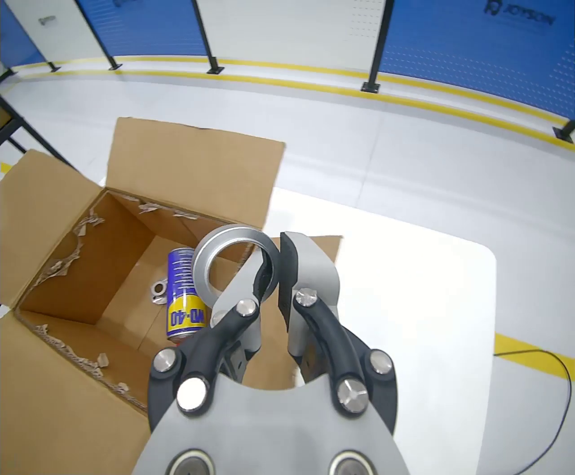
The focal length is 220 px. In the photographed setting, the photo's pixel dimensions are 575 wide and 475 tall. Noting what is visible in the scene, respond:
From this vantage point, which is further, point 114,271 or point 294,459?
point 114,271

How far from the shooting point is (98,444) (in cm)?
19.4

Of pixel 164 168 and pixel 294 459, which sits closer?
pixel 294 459

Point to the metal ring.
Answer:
(233, 234)

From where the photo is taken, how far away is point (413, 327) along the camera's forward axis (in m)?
0.371

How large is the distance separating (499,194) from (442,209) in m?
0.392

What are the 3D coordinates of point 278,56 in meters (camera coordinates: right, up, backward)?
(-0.060, 1.591, -1.893)

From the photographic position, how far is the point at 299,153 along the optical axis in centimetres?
145.8

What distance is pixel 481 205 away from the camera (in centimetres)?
116.8

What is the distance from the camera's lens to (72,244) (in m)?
0.331

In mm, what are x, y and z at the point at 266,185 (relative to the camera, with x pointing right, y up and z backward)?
(-25, 65, -295)

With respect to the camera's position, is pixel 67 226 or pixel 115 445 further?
pixel 67 226

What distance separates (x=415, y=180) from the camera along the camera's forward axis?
50.47 inches

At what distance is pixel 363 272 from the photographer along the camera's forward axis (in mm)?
422

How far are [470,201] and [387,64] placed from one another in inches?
48.53

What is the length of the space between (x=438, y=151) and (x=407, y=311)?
4.713ft

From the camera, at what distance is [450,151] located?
1.377 metres

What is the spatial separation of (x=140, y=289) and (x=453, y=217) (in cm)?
140.7
